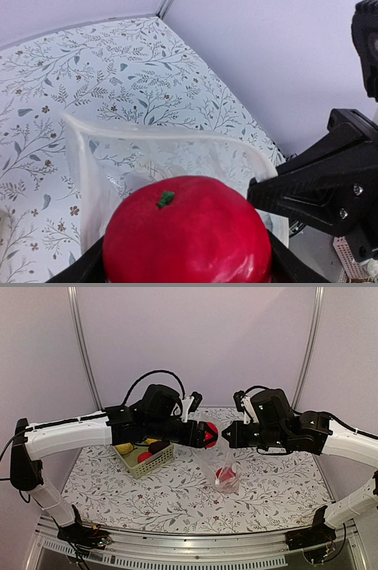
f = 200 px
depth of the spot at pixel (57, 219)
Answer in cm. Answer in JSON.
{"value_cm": 25.3}
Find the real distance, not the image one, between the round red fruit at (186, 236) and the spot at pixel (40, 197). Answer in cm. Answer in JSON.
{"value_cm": 31.3}
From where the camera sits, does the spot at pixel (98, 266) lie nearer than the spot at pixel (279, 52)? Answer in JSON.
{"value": true}
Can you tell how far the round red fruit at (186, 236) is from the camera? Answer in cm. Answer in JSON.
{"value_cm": 5.9}
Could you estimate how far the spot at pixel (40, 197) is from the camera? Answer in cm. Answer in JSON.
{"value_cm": 25.5}
